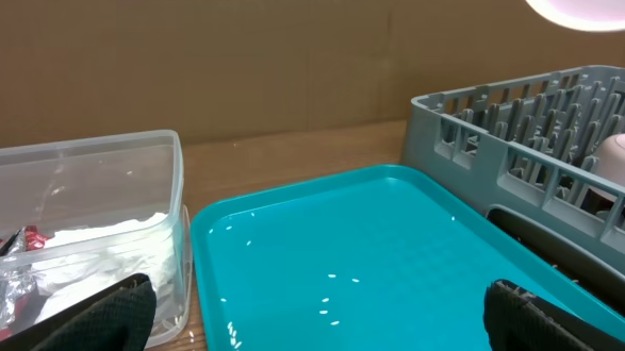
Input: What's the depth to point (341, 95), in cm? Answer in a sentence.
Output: The depth of point (341, 95) is 62.1 cm.
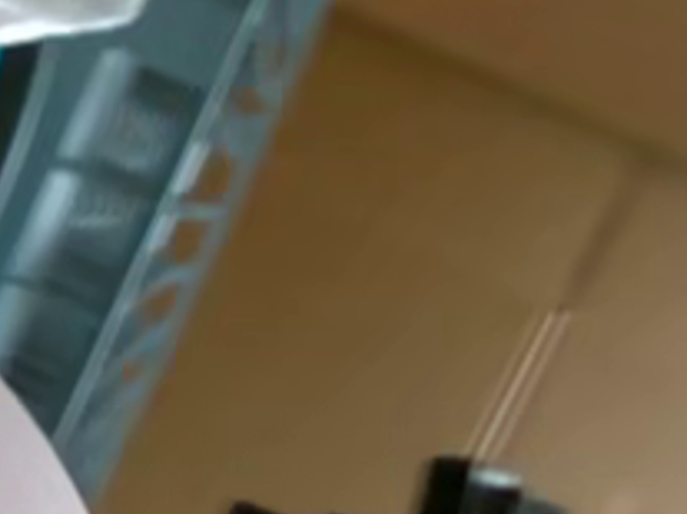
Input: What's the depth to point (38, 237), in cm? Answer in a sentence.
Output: The depth of point (38, 237) is 43.5 cm.
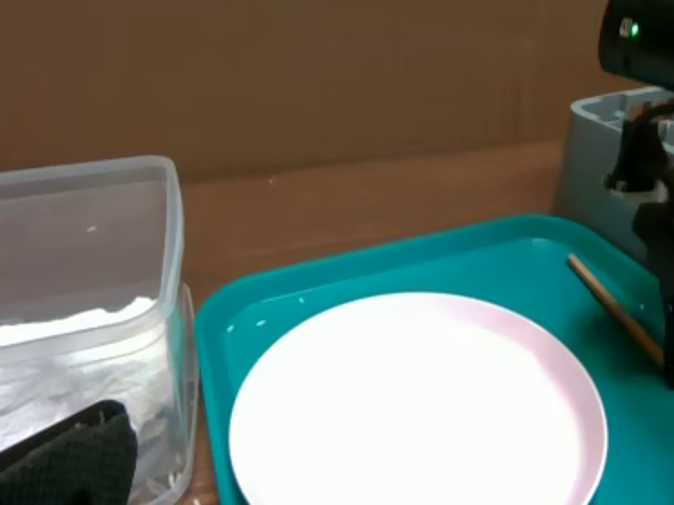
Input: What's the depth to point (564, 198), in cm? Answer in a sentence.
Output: The depth of point (564, 198) is 46.9 cm.
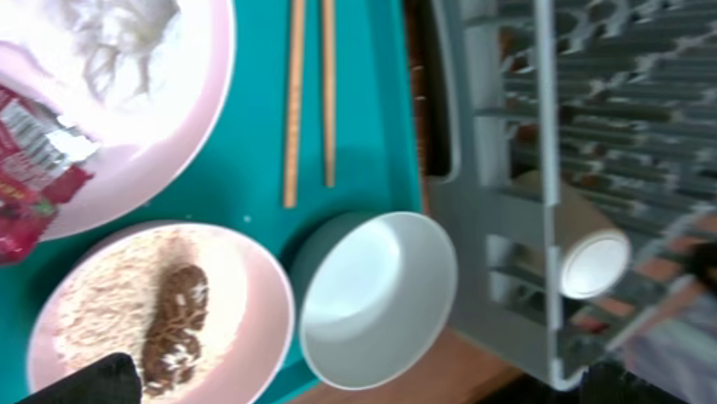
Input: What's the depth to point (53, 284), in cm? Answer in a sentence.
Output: The depth of point (53, 284) is 22.5 cm.
